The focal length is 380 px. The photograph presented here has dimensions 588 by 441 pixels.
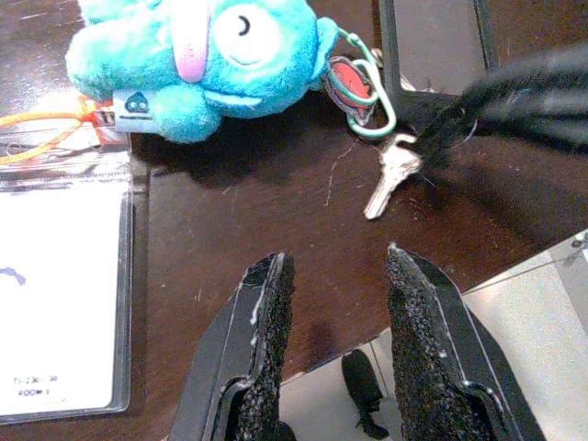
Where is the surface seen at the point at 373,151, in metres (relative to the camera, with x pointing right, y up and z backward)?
(0.037, 0.033, -0.177)

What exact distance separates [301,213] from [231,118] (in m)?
0.053

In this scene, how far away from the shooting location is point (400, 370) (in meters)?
0.093

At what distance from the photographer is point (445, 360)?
6.7cm

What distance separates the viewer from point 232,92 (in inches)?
5.37

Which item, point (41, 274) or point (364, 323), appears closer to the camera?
point (41, 274)

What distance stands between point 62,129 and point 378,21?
159 millimetres

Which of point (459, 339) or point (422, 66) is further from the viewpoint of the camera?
point (422, 66)

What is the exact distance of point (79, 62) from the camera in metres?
0.125

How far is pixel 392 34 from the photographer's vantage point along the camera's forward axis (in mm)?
189

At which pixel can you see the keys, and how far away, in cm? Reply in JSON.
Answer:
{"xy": [390, 174], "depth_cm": 17.3}

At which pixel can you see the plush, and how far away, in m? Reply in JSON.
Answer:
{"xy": [197, 56], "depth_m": 0.131}

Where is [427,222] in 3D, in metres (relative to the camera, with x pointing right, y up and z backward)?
(0.062, -0.002, -0.174)

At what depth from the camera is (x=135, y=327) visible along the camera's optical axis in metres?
0.141

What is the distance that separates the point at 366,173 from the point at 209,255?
80 millimetres

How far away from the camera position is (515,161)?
189 mm

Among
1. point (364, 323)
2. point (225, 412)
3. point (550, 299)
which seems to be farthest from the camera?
point (550, 299)

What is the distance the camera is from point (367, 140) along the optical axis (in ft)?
0.582

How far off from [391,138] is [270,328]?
128 mm
